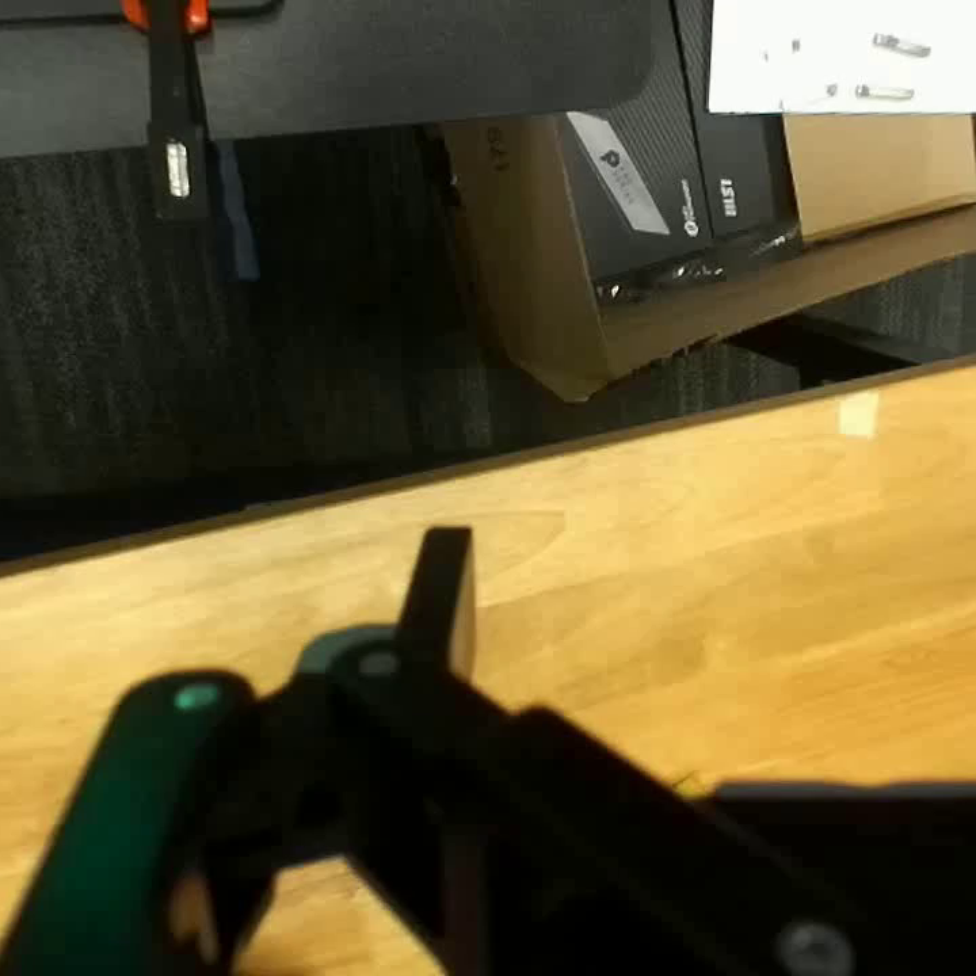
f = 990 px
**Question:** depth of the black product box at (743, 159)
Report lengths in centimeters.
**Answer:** 101.5 cm

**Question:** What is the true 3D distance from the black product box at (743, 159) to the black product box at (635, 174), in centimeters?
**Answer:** 11.6 cm

